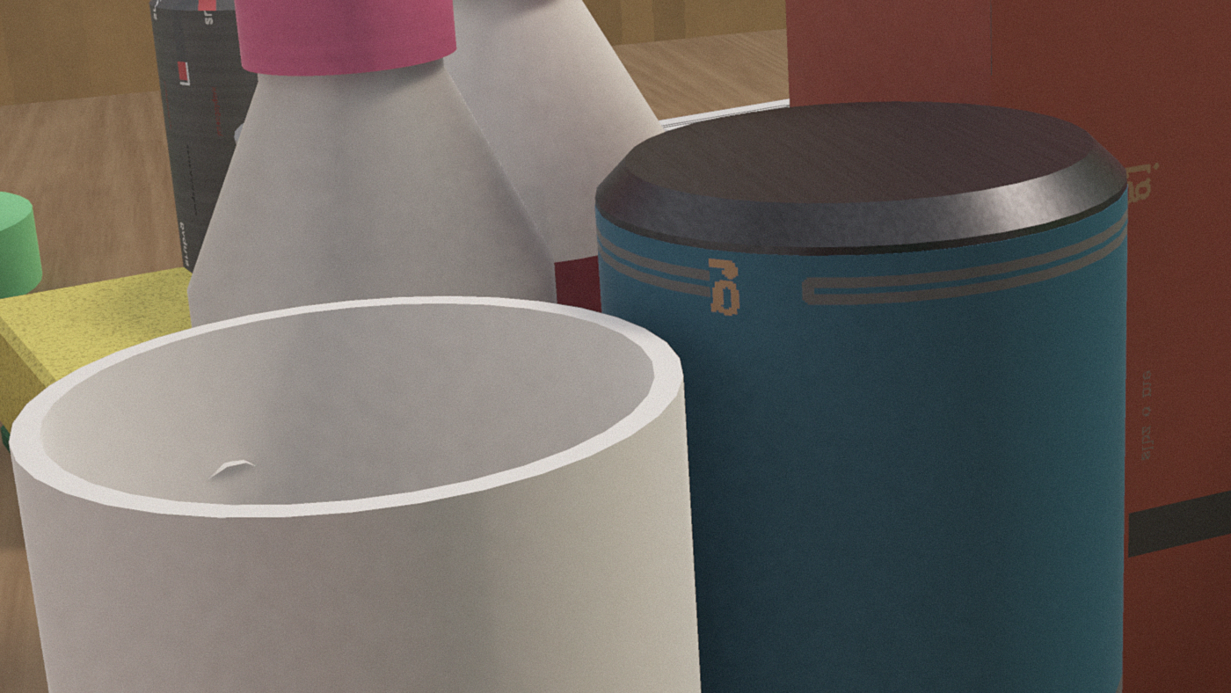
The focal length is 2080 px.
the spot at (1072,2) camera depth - 11 in
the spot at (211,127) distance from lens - 23 in
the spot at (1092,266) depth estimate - 10 in
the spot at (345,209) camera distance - 11 in
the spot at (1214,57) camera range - 12 in
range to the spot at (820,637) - 10 in
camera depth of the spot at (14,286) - 27 in
